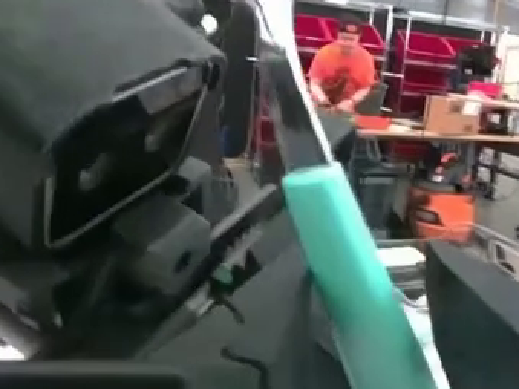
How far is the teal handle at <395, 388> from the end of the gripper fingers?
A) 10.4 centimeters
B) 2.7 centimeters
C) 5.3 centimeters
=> B)
